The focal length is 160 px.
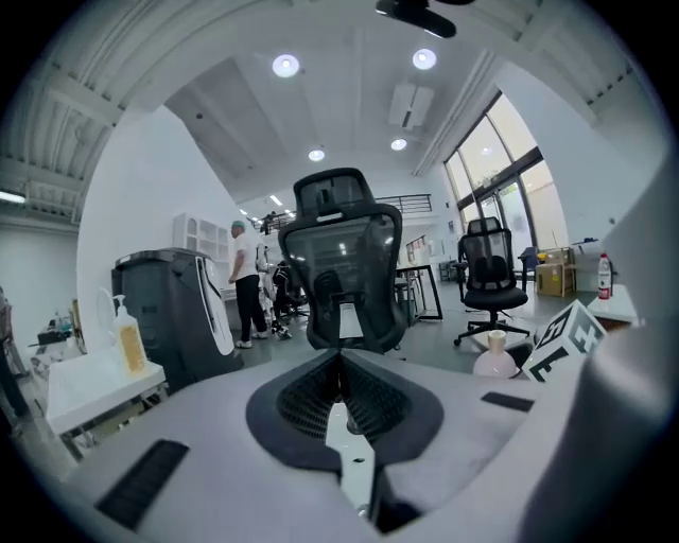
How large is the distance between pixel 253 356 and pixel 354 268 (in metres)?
1.57

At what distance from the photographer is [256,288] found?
1966 millimetres

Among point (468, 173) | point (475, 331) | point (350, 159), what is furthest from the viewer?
point (350, 159)

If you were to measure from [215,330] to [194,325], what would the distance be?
20.2 centimetres

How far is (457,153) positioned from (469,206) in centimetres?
204.4

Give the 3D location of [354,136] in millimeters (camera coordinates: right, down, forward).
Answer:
(612, -4755, 4618)

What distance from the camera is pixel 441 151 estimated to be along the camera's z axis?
14.583 feet

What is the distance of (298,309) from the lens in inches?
133.19

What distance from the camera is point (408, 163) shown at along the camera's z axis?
18.107 feet

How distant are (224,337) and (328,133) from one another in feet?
20.36

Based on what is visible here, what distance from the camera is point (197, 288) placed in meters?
0.86

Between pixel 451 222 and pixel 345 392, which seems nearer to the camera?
pixel 345 392

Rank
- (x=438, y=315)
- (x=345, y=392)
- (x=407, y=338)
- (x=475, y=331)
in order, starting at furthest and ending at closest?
(x=438, y=315)
(x=407, y=338)
(x=475, y=331)
(x=345, y=392)

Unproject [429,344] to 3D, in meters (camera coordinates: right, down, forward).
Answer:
(0.844, 0.673, 1.282)

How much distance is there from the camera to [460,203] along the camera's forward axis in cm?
450.4

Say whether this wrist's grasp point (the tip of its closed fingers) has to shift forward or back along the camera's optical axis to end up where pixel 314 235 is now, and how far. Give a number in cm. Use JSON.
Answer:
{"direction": "forward", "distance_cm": 51.5}

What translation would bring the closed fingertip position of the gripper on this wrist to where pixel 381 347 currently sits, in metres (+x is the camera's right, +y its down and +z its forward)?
(0.184, 0.280, 0.538)

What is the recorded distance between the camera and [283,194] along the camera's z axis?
599.5 cm

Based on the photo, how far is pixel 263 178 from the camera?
5438 mm

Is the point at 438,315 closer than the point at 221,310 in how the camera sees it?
No

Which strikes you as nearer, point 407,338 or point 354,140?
point 407,338

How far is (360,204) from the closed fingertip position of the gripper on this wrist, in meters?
0.56

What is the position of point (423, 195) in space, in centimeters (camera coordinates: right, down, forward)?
(344.5, -302.7, 558.4)

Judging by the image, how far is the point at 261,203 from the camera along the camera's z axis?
6056mm

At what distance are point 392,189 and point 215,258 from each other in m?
6.26

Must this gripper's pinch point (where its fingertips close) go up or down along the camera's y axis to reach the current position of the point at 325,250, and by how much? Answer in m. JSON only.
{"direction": "up", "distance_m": 0.138}

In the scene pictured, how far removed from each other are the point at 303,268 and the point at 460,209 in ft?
20.89
